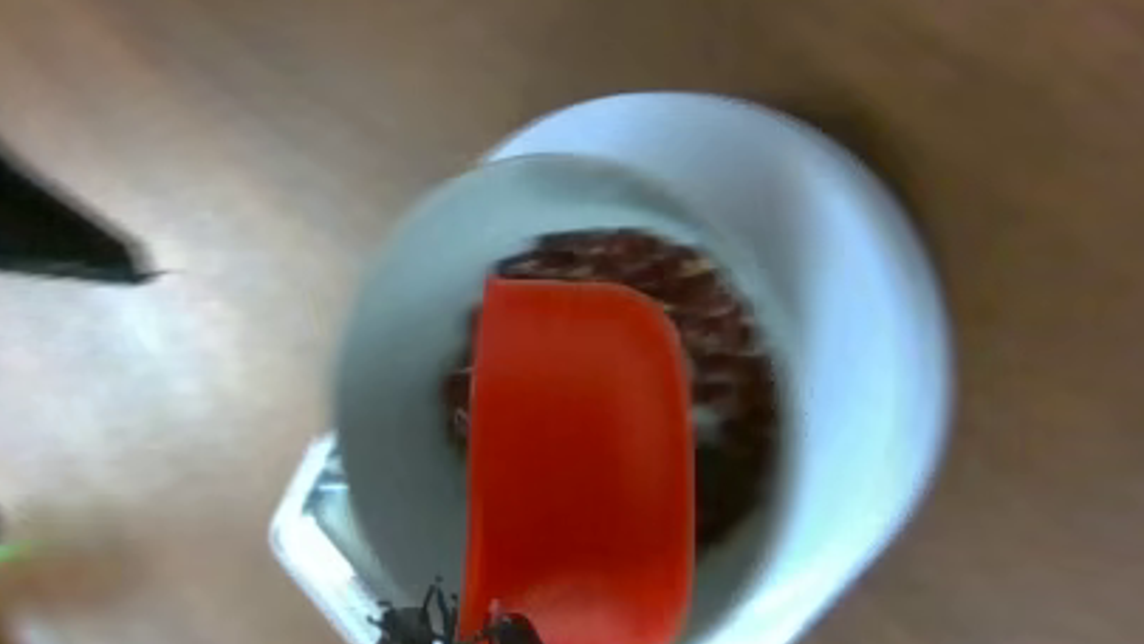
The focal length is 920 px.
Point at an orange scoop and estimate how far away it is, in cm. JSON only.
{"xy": [580, 555], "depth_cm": 11.5}
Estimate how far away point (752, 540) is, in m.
0.205
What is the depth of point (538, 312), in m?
0.122
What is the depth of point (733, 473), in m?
0.219
